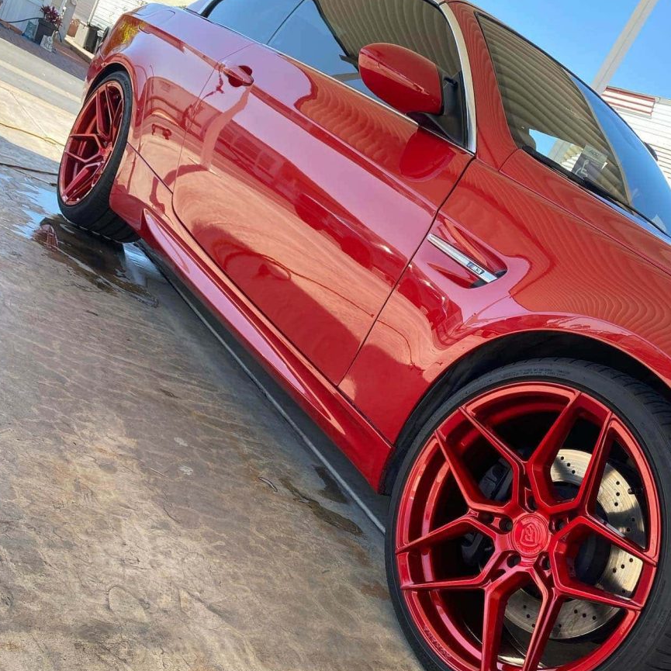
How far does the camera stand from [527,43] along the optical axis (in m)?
2.46

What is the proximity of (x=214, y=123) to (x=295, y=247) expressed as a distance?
0.75 metres

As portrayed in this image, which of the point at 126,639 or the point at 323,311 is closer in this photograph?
the point at 126,639

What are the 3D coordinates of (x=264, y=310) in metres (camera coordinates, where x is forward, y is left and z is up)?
(2.23, 0.21, 0.07)

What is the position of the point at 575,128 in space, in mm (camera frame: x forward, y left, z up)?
(2201, -687, 591)

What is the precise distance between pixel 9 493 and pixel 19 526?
103mm

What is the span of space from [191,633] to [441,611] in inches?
20.9

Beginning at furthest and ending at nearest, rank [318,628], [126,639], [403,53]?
[403,53] > [318,628] > [126,639]

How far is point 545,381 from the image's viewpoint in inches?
59.3

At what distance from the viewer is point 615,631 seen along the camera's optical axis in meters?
1.29

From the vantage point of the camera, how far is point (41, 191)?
411 cm

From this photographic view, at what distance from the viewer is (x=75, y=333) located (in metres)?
2.40

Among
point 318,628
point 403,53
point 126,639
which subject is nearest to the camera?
point 126,639

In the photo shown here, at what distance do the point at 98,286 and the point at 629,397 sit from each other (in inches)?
85.6

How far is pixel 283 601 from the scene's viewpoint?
1.60m

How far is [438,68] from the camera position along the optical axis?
2038 mm

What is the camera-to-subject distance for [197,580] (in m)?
1.54

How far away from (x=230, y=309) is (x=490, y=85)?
3.26 ft

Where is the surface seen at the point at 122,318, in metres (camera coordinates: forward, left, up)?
(2.77, 0.77, 0.06)

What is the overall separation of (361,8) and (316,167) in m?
0.68

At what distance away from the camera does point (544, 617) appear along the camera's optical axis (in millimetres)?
1374

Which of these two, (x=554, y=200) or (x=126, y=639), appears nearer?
(x=126, y=639)

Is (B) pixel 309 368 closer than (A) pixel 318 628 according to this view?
No
